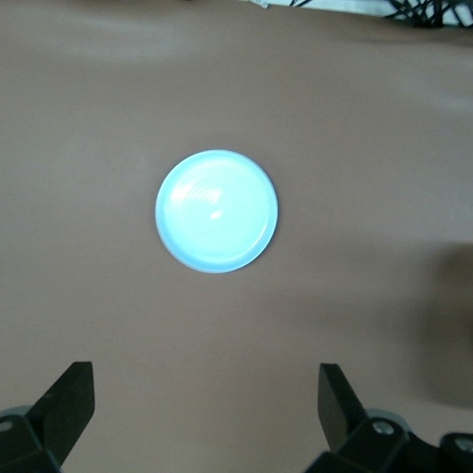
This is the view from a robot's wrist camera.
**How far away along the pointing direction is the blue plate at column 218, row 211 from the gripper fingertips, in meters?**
About 0.434 meters

